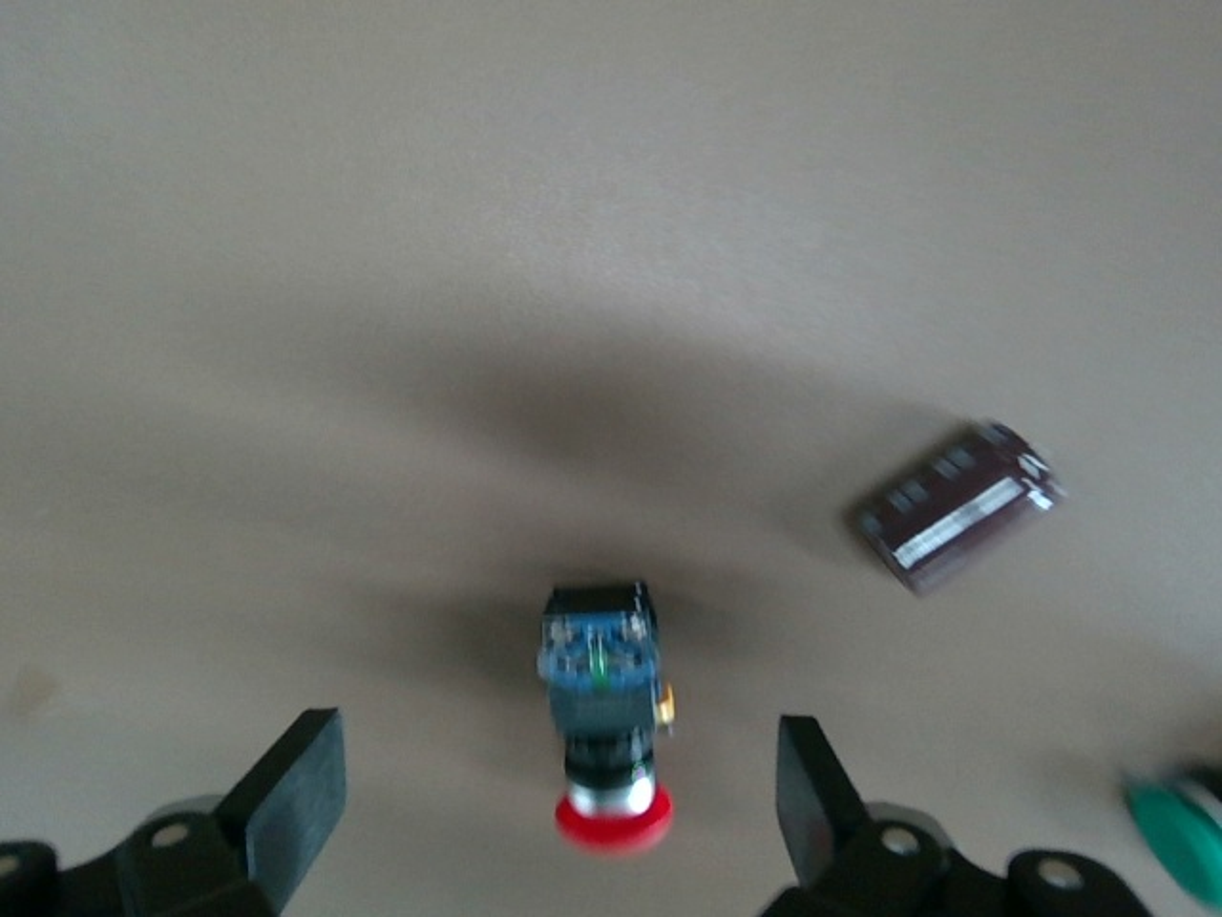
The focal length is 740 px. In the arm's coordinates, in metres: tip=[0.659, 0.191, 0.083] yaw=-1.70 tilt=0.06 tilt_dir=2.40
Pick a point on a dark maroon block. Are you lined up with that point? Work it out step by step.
Dark maroon block: pixel (986, 482)
Spot straight below the gripper: (585, 624)
Gap right in the image: about 0.118 m
Gap up in the image: about 0.042 m
Image right, in the arm's axes = (cos(yaw), sin(yaw)) = (cos(-1.70), sin(-1.70)) = (-0.129, -0.992)
Image up, in the arm's axes = (-sin(yaw), cos(yaw)) = (0.992, -0.129)
Move = gap right * image right + gap up * image up = 0.118 * (-0.129, -0.992) + 0.042 * (0.992, -0.129) = (0.026, -0.122) m
Goal = tip + move = (0.659, 0.191) + (0.026, -0.122) = (0.685, 0.069) m
Length of the move = sqrt(0.026^2 + (-0.122)^2) = 0.125 m
Lined up (within 0.02 m)? 0.125 >= 0.02, so no
